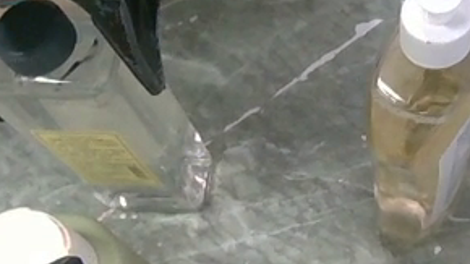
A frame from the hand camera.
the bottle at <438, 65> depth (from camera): 26cm
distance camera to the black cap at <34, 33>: 29cm
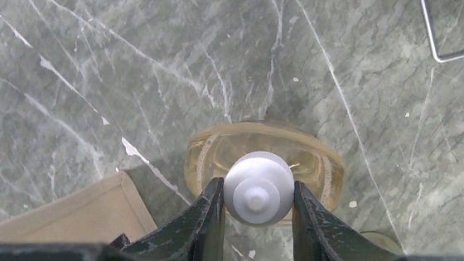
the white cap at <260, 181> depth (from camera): 12cm
